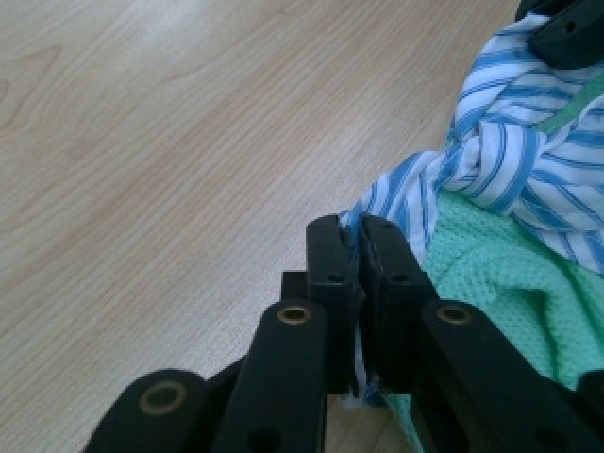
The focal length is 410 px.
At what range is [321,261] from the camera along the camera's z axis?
0.084 m

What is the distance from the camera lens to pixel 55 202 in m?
0.146

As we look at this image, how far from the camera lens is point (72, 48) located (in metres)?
0.172

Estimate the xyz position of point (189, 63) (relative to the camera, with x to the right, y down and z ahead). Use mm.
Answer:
(-46, -68, 170)

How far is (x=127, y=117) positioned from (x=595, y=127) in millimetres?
161

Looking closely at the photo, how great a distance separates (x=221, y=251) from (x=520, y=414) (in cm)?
10.7

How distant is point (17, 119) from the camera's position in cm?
15.8

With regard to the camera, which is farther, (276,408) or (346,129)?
(346,129)

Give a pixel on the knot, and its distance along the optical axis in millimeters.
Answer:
(482, 170), 109 millimeters

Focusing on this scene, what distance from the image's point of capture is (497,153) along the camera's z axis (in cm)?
11.3

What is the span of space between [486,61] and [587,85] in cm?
3.8

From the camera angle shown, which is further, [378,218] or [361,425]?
[361,425]

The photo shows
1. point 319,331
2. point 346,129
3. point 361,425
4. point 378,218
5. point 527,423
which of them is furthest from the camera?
point 346,129

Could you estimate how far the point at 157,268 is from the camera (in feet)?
0.452

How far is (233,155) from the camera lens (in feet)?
0.506

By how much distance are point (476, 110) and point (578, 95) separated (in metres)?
0.037

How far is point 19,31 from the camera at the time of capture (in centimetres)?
17.4

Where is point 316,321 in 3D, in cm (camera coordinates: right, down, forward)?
(0.2, 1.6, 6.9)

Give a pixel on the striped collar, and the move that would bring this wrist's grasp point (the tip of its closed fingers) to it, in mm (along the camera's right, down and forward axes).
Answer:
(397,202), offset (12, -13, -15)
